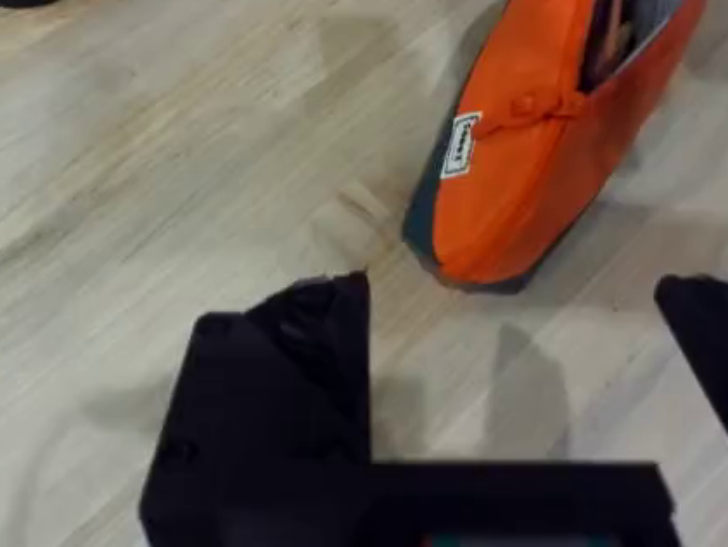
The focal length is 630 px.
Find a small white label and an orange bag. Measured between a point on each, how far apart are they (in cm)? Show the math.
Small white label: at (455, 167), depth ≈ 33.3 cm
Orange bag: at (581, 52), depth ≈ 30.2 cm
Gap in the image plane ≈ 7.6 cm
Depth gap = 33.3 − 30.2 = 3.1 cm
Distance = √(gap in the image plane² + depth gap²) = √(7.6² + 3.1²) = 8.2 cm
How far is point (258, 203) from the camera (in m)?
0.357
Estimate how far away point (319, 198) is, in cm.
36.2
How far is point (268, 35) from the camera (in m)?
0.387
